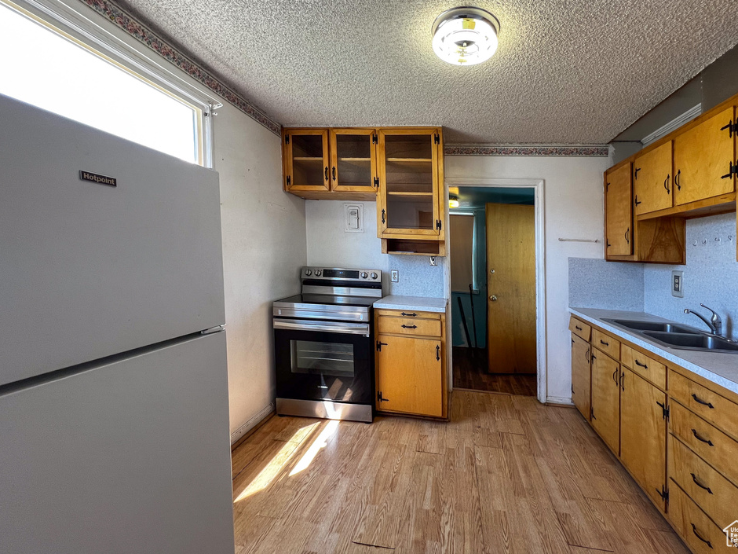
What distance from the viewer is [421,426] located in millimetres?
2756

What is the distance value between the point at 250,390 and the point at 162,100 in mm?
1892

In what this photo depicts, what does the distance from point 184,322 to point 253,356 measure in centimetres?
194

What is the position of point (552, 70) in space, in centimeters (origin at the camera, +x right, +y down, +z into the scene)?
(97, -109, 190)

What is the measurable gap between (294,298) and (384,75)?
1.81 m

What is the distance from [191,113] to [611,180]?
3124mm

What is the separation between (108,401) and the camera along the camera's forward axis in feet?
1.86

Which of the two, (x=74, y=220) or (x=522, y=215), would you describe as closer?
(x=74, y=220)

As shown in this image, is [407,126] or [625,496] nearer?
[625,496]

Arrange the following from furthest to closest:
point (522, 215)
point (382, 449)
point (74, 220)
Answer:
point (522, 215)
point (382, 449)
point (74, 220)

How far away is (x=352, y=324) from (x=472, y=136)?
1857mm

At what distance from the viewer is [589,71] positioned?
6.32 feet

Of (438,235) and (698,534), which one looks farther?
(438,235)

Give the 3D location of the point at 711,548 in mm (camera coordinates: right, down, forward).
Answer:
(1317, 1047, 1410)

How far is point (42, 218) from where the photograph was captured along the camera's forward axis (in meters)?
0.48

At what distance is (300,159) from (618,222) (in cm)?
257

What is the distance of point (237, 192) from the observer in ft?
7.52

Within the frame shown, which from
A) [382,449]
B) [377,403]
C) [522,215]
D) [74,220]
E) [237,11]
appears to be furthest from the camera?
[522,215]

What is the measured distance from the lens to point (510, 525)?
1.77m

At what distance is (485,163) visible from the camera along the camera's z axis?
3.22 meters

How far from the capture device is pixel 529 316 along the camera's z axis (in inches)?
157

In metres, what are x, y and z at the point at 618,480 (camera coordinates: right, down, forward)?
(1.45, 1.19, 2.12)

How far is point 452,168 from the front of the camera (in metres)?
3.24
